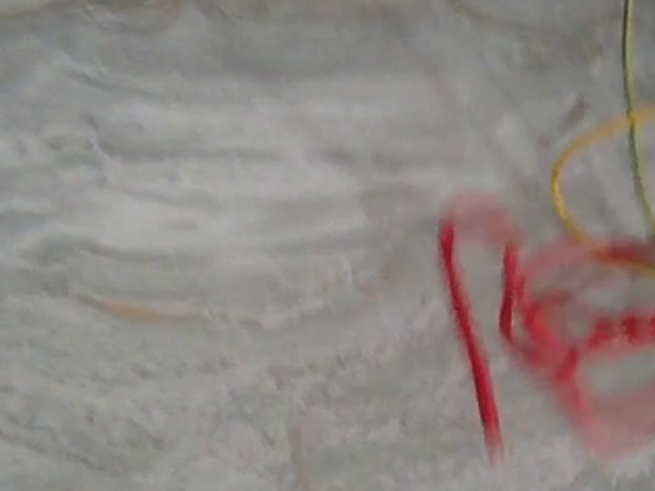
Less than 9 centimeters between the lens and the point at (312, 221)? No
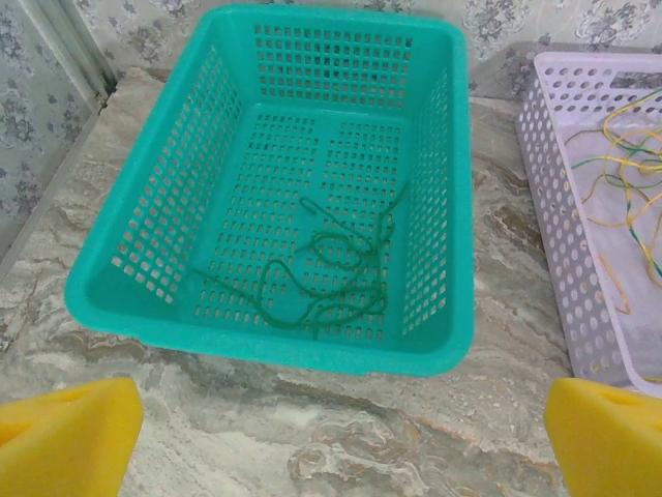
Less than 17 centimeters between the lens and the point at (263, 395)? No
